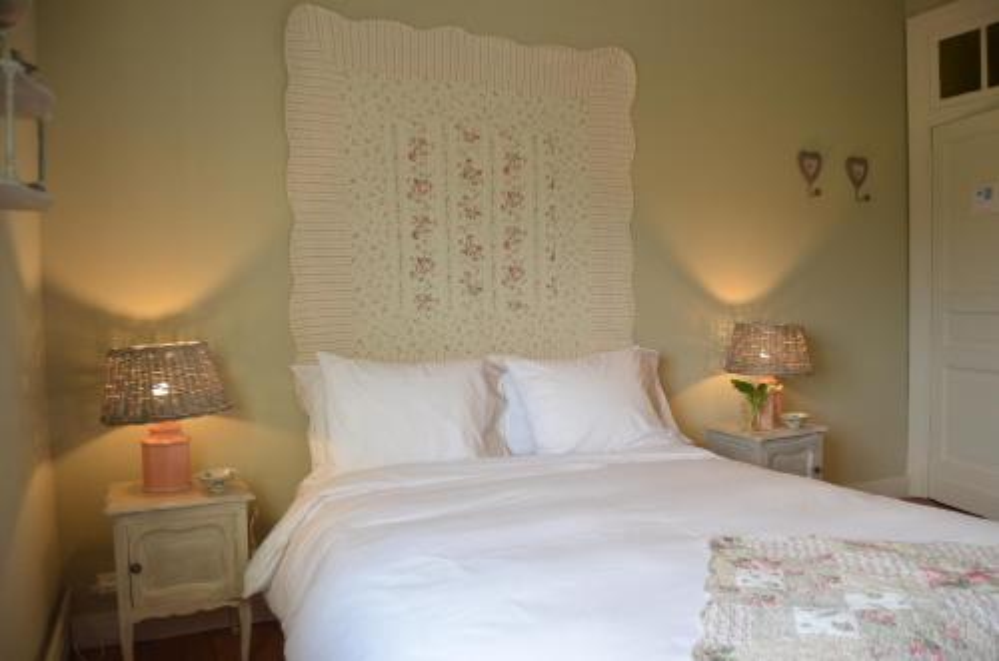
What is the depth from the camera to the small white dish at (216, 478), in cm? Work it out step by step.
Edges: (197, 479), (235, 479)
Physical size across the view ≈ 11.5 cm
Size in pixels = 235 − 197 = 38 px
Focal length ≈ 780 px
Distance from the camera = focal length × physical size ÷ size in pixels = 780 × 11.5 ÷ 38 = 236.1 cm
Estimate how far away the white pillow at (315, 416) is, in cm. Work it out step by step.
Edges: (303, 364), (324, 467)
Physical size across the view ≈ 35.3 cm
Size in pixels = √((324 − 303)² + (467 − 364)²) = 105 px
Distance from the camera = focal length × physical size ÷ size in pixels = 780 × 35.3 ÷ 105 = 262.2 cm
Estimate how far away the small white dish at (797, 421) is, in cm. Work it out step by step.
Edges: (781, 420), (810, 419)
Physical size across the view ≈ 12.4 cm
Size in pixels = √((810 − 781)² + (420 − 419)²) = 29 px
Distance from the camera = focal length × physical size ÷ size in pixels = 780 × 12.4 ÷ 29 = 333.5 cm
